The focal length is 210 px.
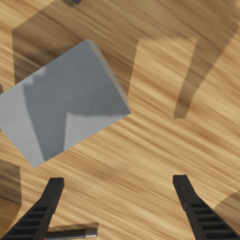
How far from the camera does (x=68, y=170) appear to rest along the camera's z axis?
19.0 cm

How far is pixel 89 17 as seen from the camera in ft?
0.491

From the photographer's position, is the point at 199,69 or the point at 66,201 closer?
the point at 199,69

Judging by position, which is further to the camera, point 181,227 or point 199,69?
point 181,227

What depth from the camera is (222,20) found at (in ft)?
0.498

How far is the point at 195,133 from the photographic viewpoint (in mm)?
180

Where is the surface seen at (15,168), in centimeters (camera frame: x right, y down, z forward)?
(-9.1, 4.2, 18.8)

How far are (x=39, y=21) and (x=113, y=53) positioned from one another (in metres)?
0.056

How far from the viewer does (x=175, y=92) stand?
168 mm

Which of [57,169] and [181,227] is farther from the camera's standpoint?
[181,227]

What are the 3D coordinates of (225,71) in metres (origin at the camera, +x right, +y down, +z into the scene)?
(0.081, -0.037, 0.163)

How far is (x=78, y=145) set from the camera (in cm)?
18.2

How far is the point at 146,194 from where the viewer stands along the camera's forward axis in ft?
0.654

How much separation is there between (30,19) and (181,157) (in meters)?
0.160

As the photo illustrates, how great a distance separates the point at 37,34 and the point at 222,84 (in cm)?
14.3

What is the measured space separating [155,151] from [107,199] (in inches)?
2.58

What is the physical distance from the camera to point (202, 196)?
7.92 inches
